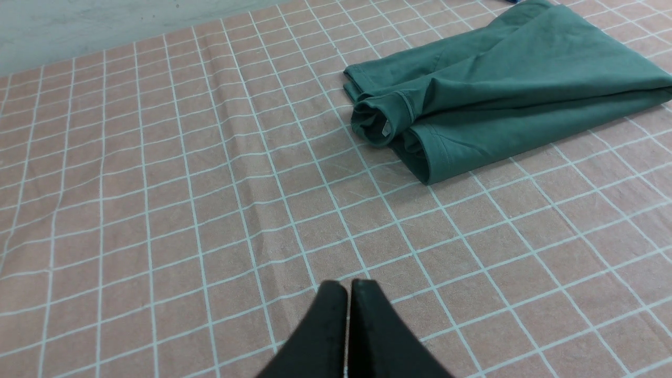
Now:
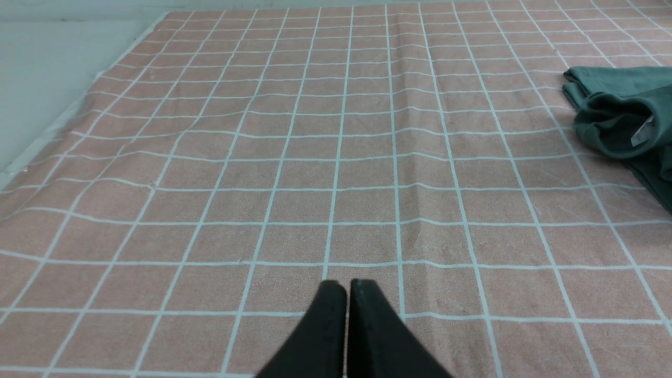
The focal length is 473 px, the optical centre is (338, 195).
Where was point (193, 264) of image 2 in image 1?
[108, 320]
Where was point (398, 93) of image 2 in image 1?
[224, 122]
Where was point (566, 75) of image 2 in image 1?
[345, 74]
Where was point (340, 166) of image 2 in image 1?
[195, 204]
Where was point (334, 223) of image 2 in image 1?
[203, 253]
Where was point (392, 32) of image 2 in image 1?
[205, 57]
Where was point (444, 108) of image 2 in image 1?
[263, 128]
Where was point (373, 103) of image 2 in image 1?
[206, 137]
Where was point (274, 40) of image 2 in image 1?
[102, 91]
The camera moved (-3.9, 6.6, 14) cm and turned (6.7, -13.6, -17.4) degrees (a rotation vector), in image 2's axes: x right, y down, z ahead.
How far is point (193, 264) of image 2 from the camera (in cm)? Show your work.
In image 1: (108, 320)
Lens distortion: small
With the camera's turn undone = (108, 320) rotated by (-6.7, 13.6, 17.4) degrees = (196, 312)
Disparity in y = 312 - 264 = 48 px
Pixels from centre = 312 - 195 = 117 px
Depth = (focal length * move down - pixels from centre * move ahead) / disparity = (473 * 6.6 - 117 * 14) / 48 = (3121.8 - 1638) / 48 = 1483.8 / 48 = 30.9 cm
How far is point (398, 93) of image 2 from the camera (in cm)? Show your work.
In image 1: (224, 122)
Lens distortion: small
With the camera's turn undone = (224, 122) rotated by (-6.7, 13.6, 17.4) degrees = (355, 165)
Disparity in y = 165 - 93 = 72 px
Pixels from centre = 165 - 195 = -30 px
Depth = (focal length * move down - pixels from centre * move ahead) / disparity = (473 * 6.6 - (-30) * 14) / 72 = (3121.8 - (-420)) / 72 = 3541.8 / 72 = 49.2 cm
